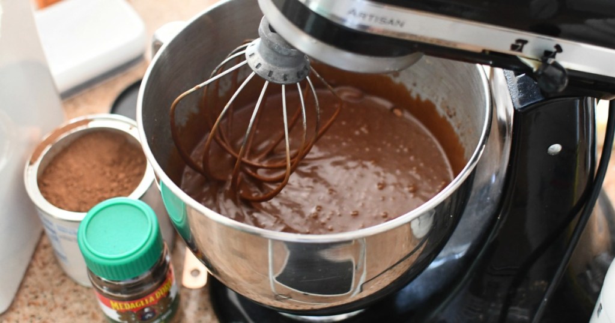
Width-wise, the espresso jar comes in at 52 mm.
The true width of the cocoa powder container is 104 mm.
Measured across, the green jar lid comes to 51 mm.
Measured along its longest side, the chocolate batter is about 191 mm.
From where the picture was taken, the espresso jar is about 587 mm away.
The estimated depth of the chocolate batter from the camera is 675 mm.
